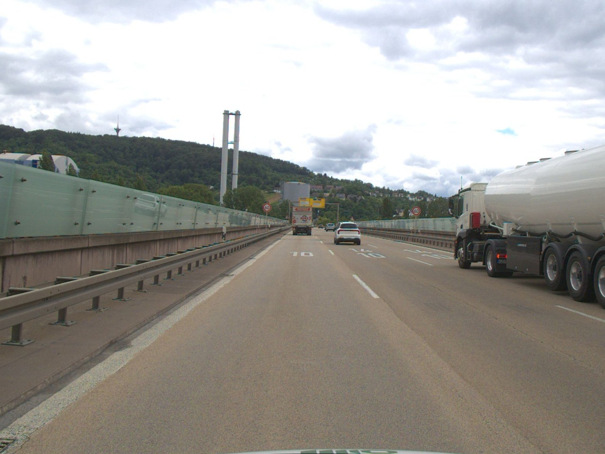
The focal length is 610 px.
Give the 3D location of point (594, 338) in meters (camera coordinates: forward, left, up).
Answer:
(8.57, -4.14, -1.50)

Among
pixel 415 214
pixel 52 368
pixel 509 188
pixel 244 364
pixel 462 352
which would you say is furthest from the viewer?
pixel 415 214

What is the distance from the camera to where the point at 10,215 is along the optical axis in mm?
8587

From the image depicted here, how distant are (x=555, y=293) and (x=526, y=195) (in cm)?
313

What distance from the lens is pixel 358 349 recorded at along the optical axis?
24.8ft

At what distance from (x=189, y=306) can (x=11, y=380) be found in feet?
18.6

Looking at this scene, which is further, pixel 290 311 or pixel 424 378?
pixel 290 311

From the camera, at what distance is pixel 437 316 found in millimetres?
10428

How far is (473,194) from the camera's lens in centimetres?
2179

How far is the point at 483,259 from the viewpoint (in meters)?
20.5

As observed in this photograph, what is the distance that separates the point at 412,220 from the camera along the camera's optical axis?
54.3 metres

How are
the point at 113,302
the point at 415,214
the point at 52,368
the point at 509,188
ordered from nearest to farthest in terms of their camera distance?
the point at 52,368
the point at 113,302
the point at 509,188
the point at 415,214

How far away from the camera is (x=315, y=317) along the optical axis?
1007 cm

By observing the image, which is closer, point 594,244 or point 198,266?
point 594,244

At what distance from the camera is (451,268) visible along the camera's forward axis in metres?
22.8

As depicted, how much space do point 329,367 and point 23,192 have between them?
5403 millimetres

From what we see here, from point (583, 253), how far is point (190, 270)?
34.0 feet

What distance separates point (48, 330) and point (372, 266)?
16237 mm

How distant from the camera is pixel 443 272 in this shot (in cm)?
2070

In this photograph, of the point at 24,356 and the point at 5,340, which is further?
the point at 5,340

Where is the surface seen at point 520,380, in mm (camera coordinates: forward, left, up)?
(6133, -2201, -1476)

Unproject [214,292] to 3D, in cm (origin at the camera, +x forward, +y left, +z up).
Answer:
(1364, 195, -139)

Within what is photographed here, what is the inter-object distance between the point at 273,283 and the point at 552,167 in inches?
302
